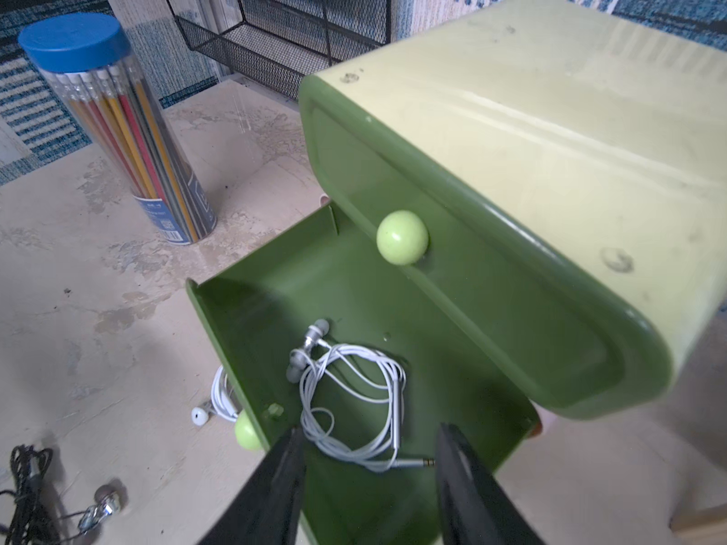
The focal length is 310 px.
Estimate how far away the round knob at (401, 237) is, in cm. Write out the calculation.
Actual span ≈ 2.4 cm
Opposite edges: (376, 237), (428, 237)
Span in the image = 428 − 376 = 52 px
Depth = focal length × actual span / span in the image = 310 × 2.4 / 52 = 14.3 cm
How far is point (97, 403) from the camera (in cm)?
28.4
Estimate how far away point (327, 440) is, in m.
0.194
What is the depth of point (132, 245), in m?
0.388
